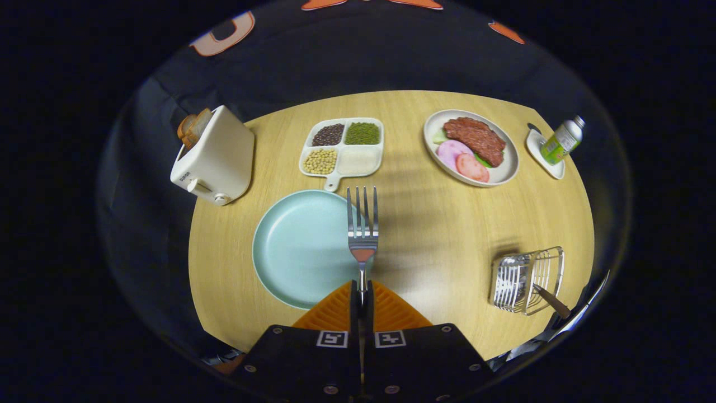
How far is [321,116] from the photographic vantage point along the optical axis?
0.413m

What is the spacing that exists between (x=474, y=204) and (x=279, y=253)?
1.122 feet

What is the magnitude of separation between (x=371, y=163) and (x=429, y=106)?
0.261m

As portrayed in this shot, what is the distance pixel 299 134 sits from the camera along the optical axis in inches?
15.58

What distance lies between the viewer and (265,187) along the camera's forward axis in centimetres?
34.9

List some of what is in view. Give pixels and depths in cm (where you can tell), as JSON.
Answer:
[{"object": "plate", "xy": [298, 246], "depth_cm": 28.5}, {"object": "white toaster", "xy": [215, 156], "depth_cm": 23.9}, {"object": "round wooden table", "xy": [424, 235], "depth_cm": 26.6}, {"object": "dark handle", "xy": [551, 300]}, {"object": "small bottle", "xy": [563, 140]}, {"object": "fork", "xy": [362, 229]}]

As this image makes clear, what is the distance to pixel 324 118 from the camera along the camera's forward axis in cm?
40.5

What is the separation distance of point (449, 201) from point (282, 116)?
0.521 meters

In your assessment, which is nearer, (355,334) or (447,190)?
(355,334)

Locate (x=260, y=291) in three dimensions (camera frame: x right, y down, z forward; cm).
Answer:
(-18.8, 17.7, 26.7)

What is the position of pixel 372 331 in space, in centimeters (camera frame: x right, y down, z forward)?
(0.5, 7.0, 7.1)

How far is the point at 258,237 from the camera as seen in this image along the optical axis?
0.910ft

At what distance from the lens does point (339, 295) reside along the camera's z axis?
0.113m

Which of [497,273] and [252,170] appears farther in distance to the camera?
[252,170]

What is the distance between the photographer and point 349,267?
10.27 inches

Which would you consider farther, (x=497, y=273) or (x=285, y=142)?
(x=285, y=142)

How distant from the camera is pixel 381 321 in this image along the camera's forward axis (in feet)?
0.269

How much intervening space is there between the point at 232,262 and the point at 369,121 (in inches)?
17.83
